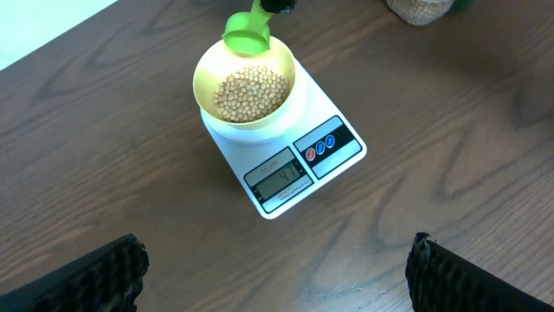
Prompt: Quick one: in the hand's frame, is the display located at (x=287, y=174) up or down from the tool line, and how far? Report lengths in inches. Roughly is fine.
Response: 4 inches down

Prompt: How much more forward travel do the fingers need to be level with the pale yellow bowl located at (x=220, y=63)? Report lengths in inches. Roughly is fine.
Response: 12 inches

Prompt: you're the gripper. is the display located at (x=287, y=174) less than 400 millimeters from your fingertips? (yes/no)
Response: yes

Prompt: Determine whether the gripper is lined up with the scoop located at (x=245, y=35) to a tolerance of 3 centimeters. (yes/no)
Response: no

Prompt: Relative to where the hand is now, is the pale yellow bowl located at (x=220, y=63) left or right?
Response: left

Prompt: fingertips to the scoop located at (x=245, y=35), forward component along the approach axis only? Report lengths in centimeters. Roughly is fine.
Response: 22 centimeters

